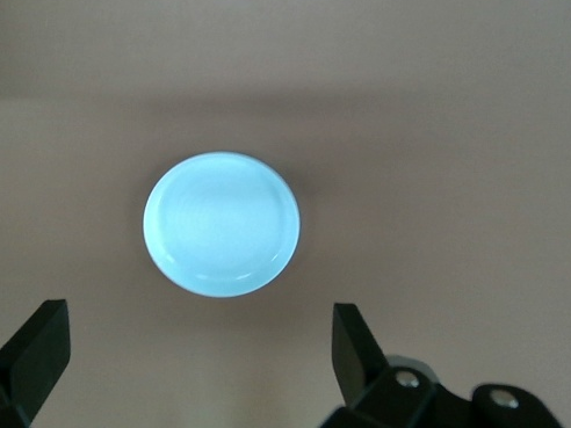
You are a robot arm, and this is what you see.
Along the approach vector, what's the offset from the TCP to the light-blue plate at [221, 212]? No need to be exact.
approx. 38 centimeters
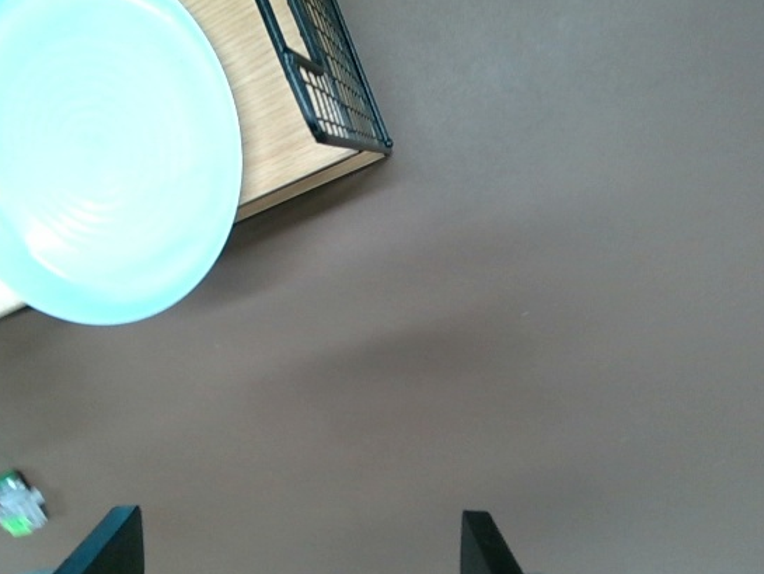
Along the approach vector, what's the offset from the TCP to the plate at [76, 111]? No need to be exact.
approx. 15 centimeters
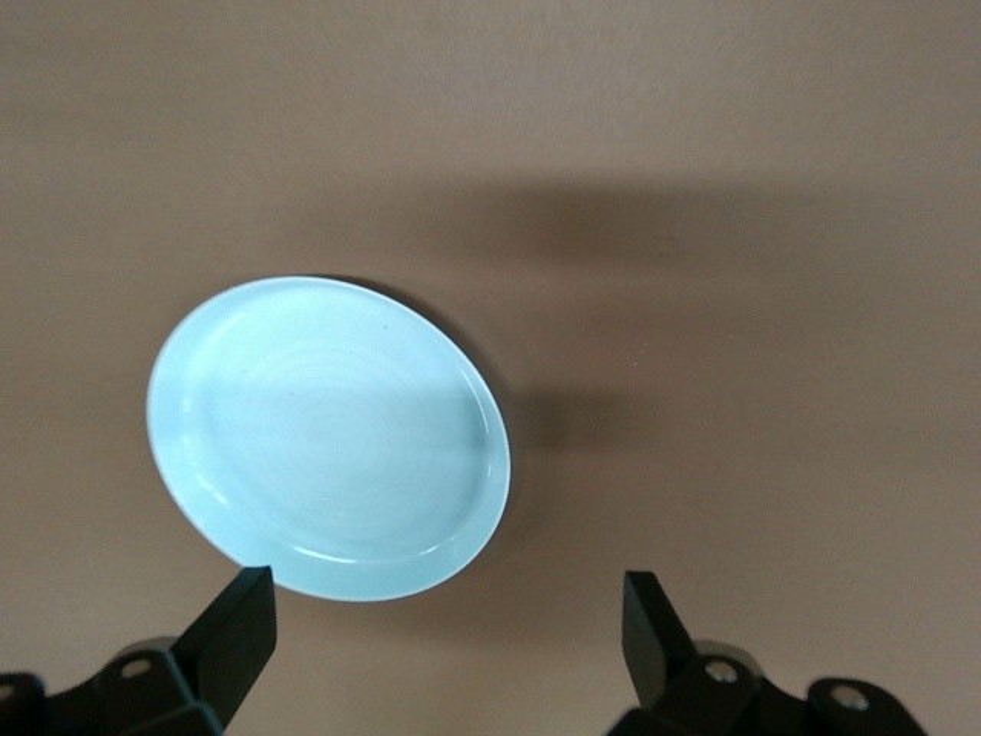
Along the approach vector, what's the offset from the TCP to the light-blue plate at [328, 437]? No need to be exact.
approx. 15 centimeters
